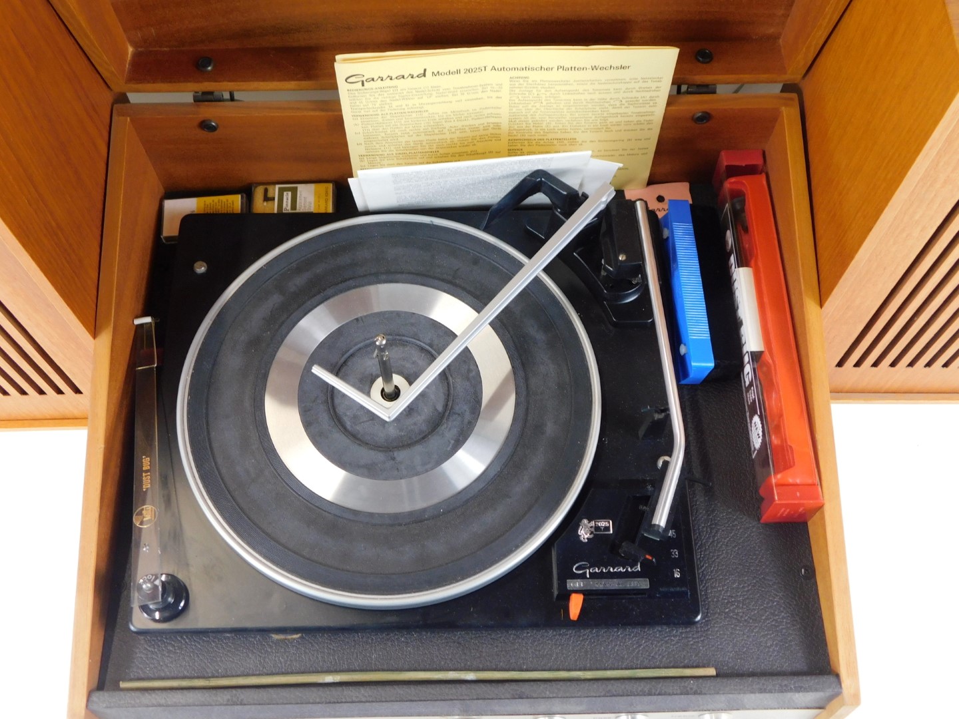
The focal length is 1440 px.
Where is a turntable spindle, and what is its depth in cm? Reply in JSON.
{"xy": [385, 369], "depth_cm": 89.8}
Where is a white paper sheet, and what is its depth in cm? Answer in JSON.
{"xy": [467, 180], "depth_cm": 95.8}
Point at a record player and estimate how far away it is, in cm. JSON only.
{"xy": [442, 457], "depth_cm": 89.3}
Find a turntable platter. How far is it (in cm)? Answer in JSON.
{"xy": [364, 463], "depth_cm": 89.0}
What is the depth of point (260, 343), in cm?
92.6
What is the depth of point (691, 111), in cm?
98.3
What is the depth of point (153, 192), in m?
1.012
